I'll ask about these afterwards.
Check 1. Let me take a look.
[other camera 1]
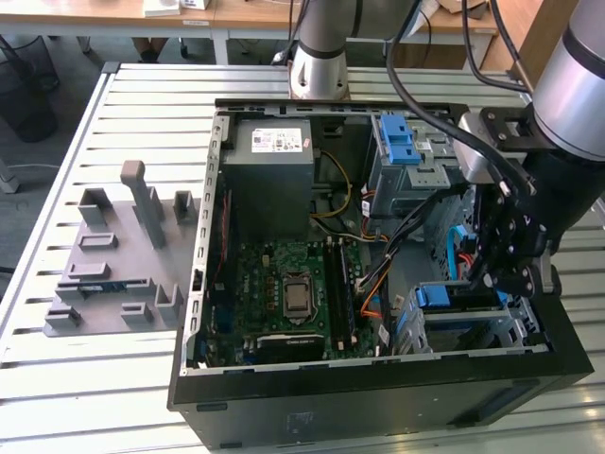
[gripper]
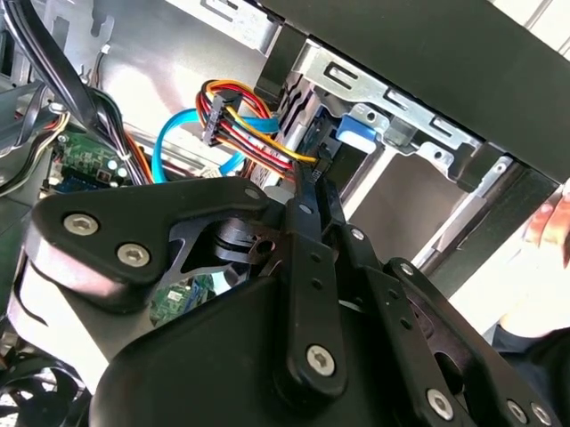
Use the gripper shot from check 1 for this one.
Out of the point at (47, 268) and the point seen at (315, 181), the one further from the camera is the point seen at (315, 181).
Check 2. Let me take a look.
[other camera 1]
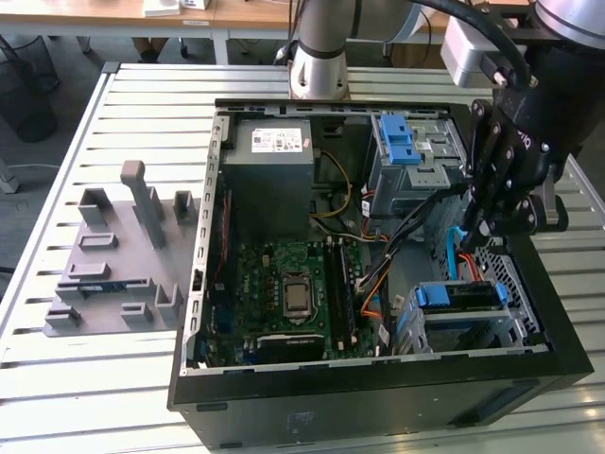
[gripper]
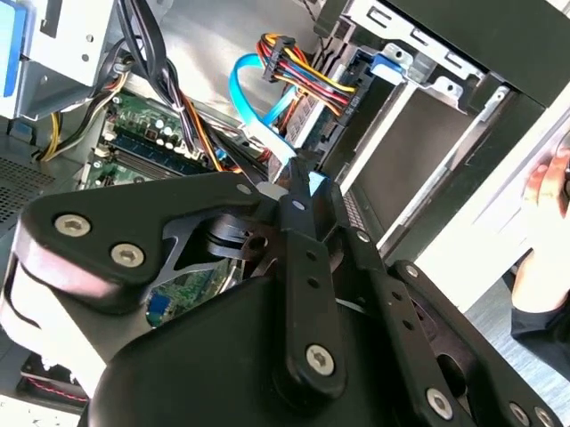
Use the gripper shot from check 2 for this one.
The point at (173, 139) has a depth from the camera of 343 millimeters.
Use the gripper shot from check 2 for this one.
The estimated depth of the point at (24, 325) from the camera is 77 millimeters.
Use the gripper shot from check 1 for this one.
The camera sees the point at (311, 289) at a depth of 80 millimeters.
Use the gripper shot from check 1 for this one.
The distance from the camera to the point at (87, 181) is 302 millimeters.
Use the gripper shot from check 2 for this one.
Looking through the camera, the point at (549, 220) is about 385 millimeters away.
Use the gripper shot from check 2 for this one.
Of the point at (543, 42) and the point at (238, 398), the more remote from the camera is the point at (543, 42).
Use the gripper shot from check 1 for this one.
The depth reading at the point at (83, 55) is 217 millimeters.
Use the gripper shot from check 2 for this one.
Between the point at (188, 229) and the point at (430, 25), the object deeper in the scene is the point at (430, 25).
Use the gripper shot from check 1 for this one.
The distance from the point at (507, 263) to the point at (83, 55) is 442 millimeters.
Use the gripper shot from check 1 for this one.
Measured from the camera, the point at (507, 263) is 392 millimeters away.
